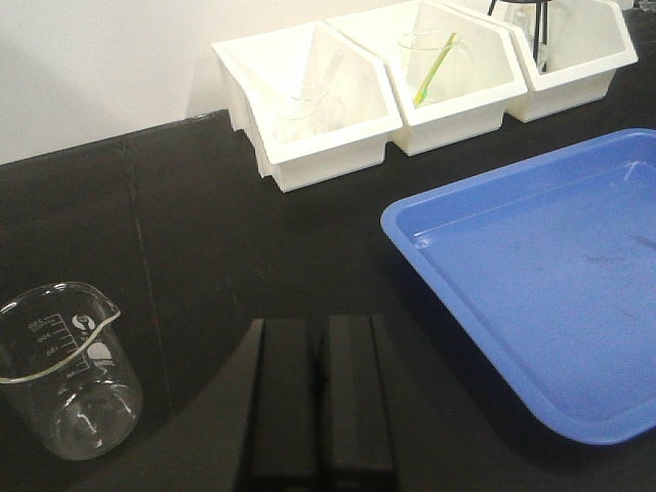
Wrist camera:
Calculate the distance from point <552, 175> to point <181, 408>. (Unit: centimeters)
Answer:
roughly 40.9 cm
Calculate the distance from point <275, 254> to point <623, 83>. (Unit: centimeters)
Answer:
roughly 54.6 cm
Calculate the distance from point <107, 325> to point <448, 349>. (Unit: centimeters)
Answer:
roughly 24.2 cm
